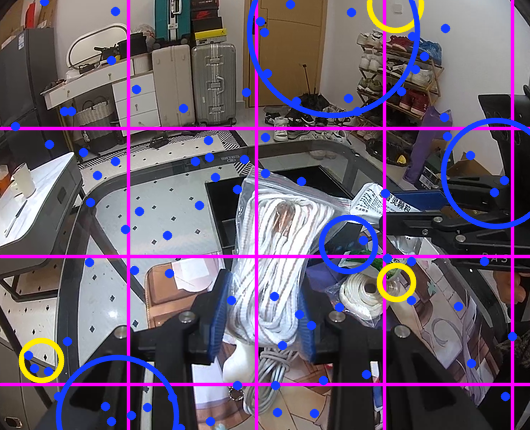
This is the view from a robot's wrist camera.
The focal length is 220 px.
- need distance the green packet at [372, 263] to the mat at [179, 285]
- Best guess: 0.233 meters.
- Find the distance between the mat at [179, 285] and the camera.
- 0.245 meters or so.
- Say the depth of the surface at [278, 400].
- Somewhere near 0.154 meters.
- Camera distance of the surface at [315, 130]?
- 1.704 meters.
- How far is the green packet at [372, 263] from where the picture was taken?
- About 0.232 meters from the camera.
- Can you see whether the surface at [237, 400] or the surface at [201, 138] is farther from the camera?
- The farther one is the surface at [201, 138].
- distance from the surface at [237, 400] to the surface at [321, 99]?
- ~2.468 meters
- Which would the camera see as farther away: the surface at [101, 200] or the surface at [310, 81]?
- The surface at [310, 81] is further.
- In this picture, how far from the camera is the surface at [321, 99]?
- 2.077 meters or so.
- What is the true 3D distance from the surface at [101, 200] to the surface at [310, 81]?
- Around 2.493 meters.
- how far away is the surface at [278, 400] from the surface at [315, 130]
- 1.828 meters or so.
